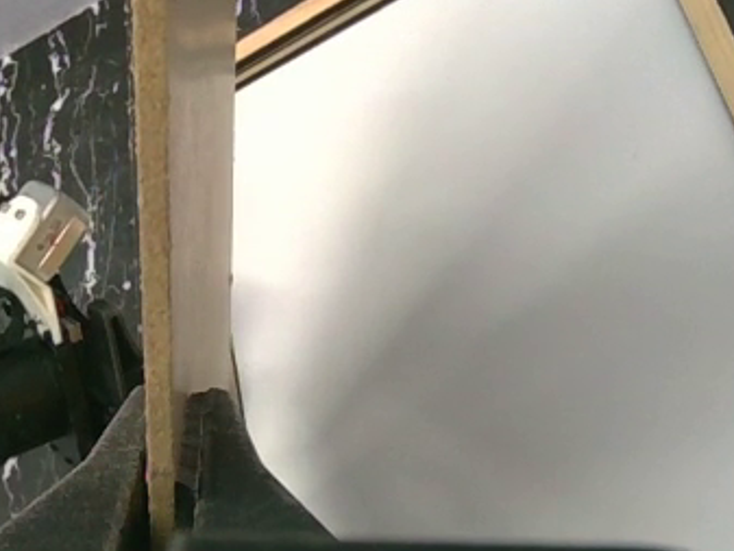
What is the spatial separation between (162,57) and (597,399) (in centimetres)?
41.2

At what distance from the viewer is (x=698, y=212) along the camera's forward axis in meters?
0.478

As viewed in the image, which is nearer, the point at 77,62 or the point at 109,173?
the point at 109,173

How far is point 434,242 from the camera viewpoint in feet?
1.776

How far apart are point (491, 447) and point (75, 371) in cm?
21.5

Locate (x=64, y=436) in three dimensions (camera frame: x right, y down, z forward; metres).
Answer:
(-0.156, 0.083, 0.468)

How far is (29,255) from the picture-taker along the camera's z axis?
43.1cm

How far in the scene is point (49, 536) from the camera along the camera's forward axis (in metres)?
0.081

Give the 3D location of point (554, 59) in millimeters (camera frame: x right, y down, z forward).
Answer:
(99, -117, 536)

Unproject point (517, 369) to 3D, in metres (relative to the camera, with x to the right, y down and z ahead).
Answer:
(0.074, 0.048, 0.499)

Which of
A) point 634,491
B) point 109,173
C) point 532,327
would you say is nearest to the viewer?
point 634,491

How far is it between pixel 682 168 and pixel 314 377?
225 mm

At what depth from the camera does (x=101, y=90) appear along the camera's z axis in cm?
71.7

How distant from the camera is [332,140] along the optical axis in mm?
593

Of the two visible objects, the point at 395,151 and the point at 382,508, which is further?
the point at 395,151

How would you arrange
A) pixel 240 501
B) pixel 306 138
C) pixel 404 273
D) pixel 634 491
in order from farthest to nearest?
1. pixel 306 138
2. pixel 404 273
3. pixel 634 491
4. pixel 240 501

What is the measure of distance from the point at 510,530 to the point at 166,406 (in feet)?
1.320

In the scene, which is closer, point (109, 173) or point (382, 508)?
point (382, 508)

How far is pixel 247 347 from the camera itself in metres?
0.583

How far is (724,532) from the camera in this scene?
43.4 cm

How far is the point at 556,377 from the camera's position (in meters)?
0.488

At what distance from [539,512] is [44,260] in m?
0.269

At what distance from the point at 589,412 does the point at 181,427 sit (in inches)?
15.20
